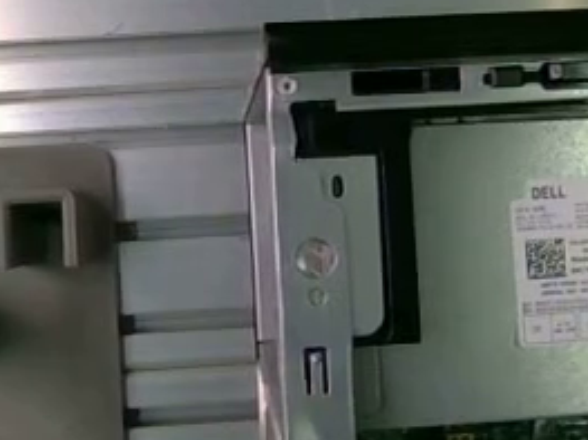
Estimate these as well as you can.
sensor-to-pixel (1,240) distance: 33.0 cm.
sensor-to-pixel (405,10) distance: 38.8 cm.
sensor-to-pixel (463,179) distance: 22.8 cm.
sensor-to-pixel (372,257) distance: 21.5 cm.
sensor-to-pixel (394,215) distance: 21.5 cm.
